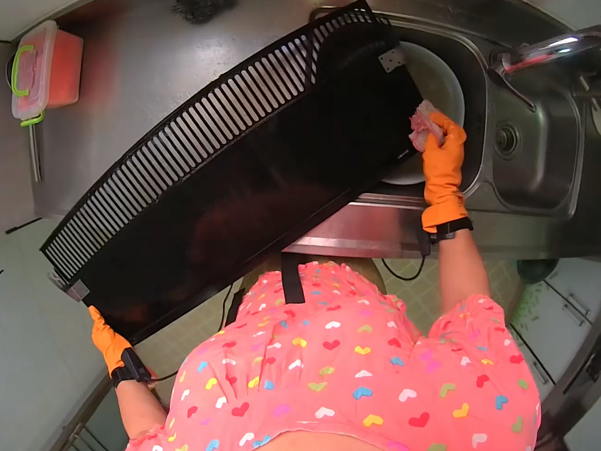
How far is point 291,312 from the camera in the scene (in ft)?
1.123

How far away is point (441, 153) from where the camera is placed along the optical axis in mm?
420

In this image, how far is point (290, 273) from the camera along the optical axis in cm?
51.6

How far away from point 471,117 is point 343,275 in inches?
17.07

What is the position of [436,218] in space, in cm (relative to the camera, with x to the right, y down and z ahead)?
(21.4, -0.8, 41.3)

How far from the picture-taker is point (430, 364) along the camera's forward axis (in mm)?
208

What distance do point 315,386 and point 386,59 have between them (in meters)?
0.511

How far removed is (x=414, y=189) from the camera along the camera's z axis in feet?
1.738

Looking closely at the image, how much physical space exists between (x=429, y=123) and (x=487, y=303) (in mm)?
313

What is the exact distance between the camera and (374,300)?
320 millimetres

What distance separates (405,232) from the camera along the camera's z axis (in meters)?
0.592

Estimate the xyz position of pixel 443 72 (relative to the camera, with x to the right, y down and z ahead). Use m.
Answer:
(0.313, -0.324, 0.493)

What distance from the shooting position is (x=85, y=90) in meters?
0.479

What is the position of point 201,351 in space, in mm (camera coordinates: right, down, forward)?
(-109, 143, 283)

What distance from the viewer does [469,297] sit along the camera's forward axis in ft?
1.041

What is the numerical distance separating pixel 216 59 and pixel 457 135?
0.452m

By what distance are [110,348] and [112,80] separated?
579 mm

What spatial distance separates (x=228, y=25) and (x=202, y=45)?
64 mm
